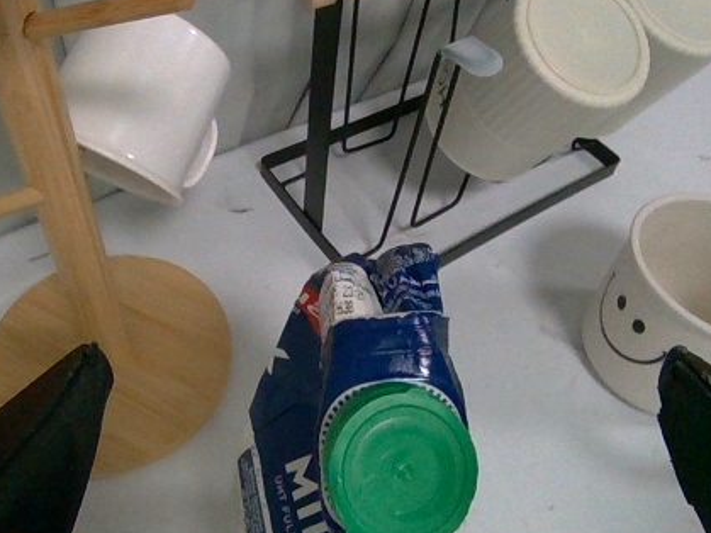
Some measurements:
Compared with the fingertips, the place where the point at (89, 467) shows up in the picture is lower.
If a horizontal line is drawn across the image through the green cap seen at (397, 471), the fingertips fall above it.
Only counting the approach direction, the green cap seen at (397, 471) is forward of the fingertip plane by 0.9 cm.
